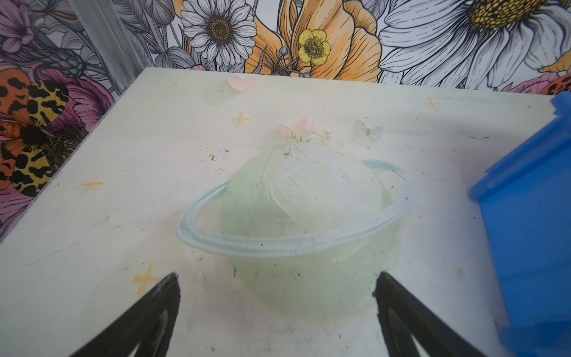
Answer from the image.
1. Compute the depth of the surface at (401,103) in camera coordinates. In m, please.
It's about 0.345 meters away.
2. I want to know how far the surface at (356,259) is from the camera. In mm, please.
It's 196 millimeters away.
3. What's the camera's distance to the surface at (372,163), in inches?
That's 10.5 inches.
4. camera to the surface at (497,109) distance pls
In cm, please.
Approximately 34.4 centimeters.
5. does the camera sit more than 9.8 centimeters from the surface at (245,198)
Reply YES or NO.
YES.
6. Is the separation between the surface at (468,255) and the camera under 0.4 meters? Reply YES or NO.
YES.
